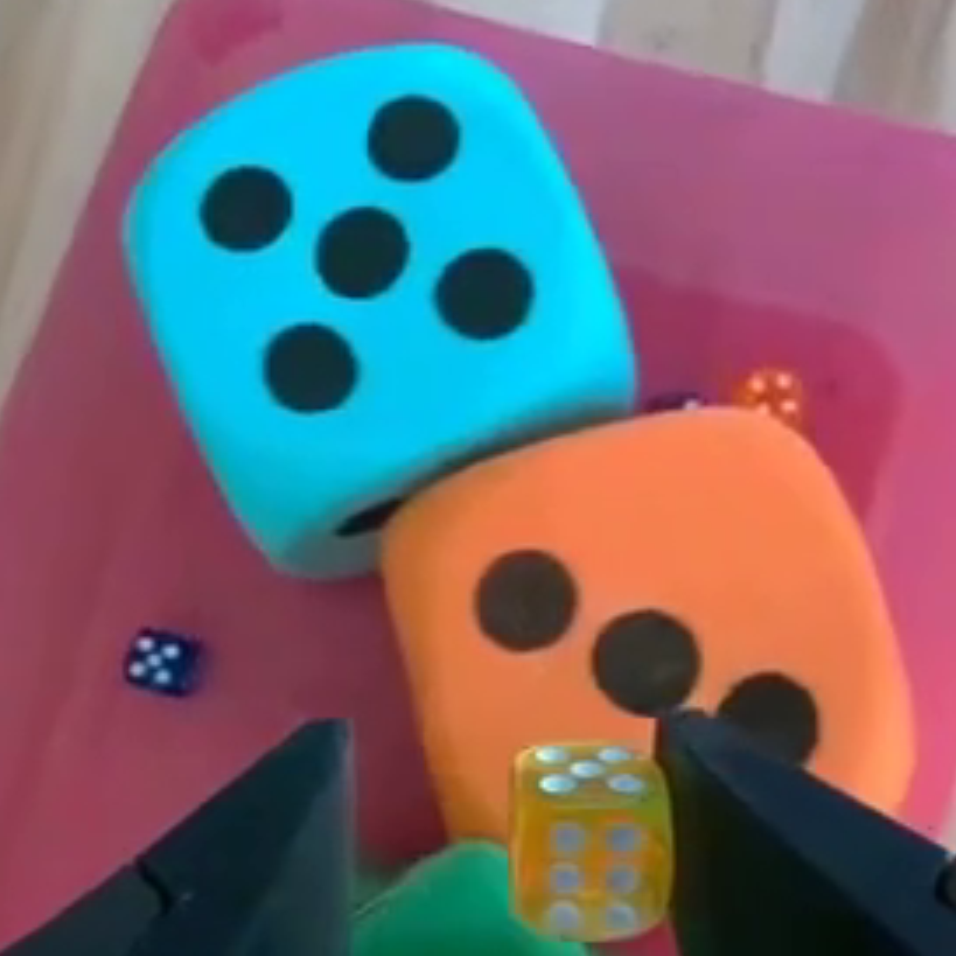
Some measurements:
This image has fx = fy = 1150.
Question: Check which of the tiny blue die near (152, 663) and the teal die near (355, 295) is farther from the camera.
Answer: tiny blue die

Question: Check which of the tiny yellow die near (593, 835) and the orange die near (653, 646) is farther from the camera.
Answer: orange die

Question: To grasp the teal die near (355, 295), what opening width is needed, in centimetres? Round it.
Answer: 8

